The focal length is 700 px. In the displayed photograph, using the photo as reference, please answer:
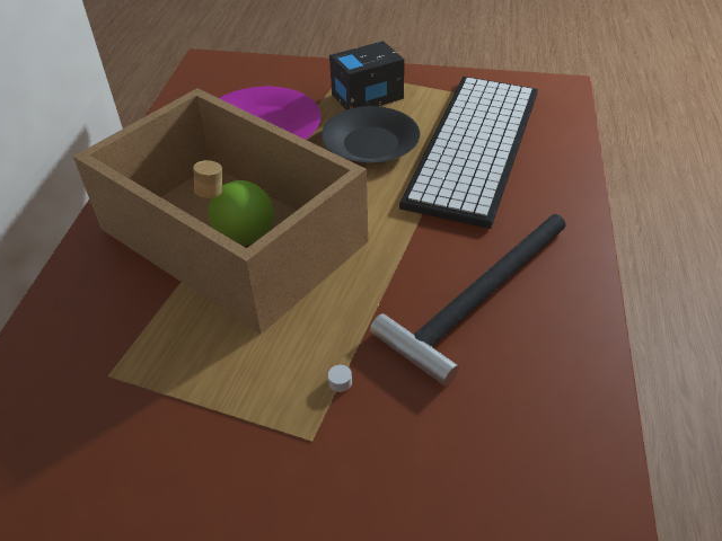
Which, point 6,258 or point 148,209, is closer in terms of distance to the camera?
point 148,209

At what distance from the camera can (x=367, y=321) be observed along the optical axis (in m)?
0.836

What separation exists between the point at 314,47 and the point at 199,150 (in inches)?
66.42

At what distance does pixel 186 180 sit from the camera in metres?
1.029

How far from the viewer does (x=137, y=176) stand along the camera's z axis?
0.954 metres

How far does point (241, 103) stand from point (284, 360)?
0.533 metres

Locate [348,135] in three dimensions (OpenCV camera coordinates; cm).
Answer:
(-2.0, -21.0, 109.9)

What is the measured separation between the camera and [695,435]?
4.628 feet

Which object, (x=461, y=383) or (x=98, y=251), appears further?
(x=98, y=251)

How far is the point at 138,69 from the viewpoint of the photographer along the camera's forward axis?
2.493 metres

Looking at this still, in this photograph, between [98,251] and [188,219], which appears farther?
[98,251]

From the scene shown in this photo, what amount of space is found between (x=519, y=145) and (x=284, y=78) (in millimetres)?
434

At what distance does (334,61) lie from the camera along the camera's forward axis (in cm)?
112.8

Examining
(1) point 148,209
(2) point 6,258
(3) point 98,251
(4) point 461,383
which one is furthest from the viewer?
(2) point 6,258

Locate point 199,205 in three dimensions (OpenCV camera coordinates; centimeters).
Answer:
(-22.4, -9.0, 98.9)

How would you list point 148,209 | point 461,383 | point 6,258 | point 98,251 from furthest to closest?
point 6,258
point 98,251
point 148,209
point 461,383

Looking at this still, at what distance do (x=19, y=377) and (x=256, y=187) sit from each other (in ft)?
1.133

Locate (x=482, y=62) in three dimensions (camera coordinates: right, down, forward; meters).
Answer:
(0.432, -0.741, 2.487)

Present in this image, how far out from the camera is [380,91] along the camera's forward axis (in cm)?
114.5

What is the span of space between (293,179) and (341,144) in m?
0.169

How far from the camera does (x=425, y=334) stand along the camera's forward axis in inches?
31.08

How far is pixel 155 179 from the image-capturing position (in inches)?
38.64

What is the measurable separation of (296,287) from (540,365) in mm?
299
